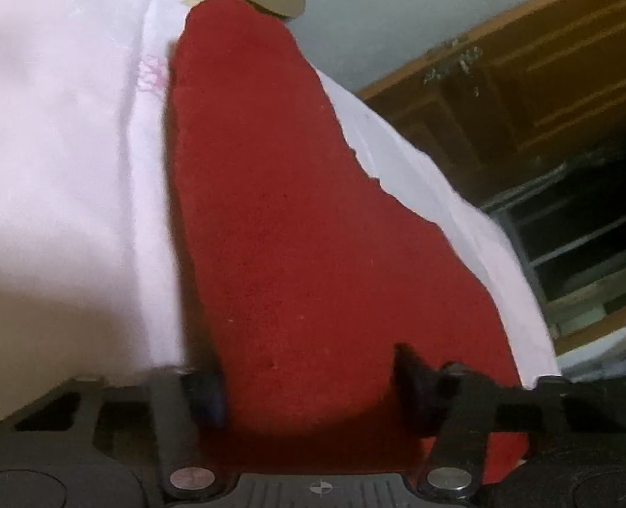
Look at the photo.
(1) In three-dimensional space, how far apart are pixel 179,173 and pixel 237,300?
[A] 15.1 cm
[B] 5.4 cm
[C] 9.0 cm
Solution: B
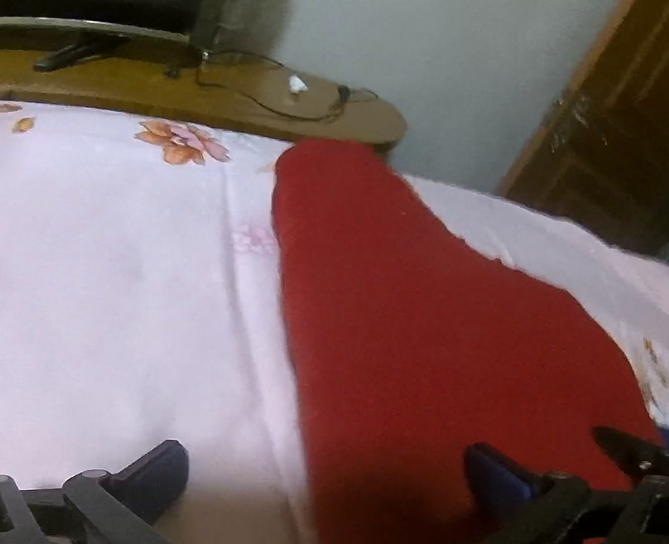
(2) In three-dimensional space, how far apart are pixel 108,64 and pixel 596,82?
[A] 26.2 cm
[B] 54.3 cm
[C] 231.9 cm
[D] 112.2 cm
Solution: D
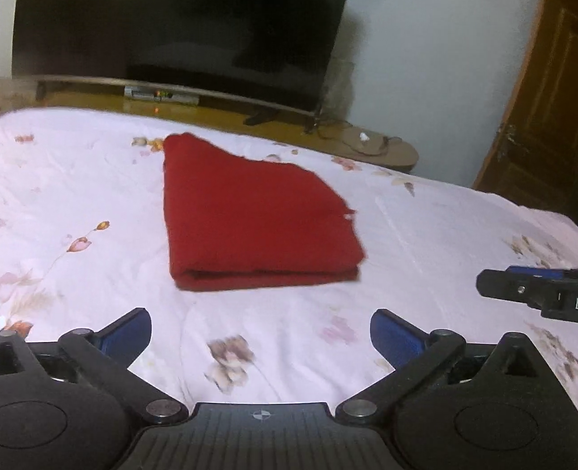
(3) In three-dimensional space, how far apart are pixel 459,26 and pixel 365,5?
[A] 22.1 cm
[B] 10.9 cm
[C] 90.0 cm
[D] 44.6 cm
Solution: D
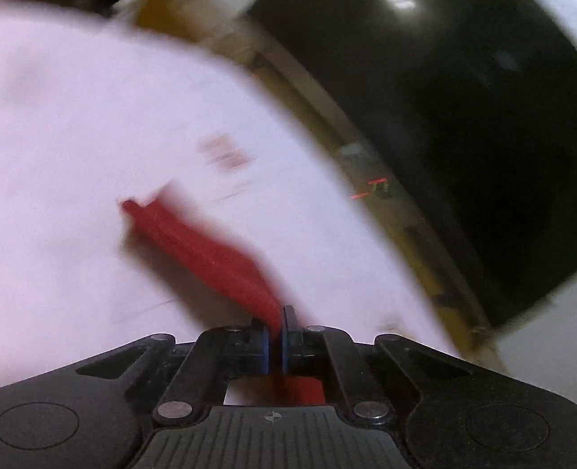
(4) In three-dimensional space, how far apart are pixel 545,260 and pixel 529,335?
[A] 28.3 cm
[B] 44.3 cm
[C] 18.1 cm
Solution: B
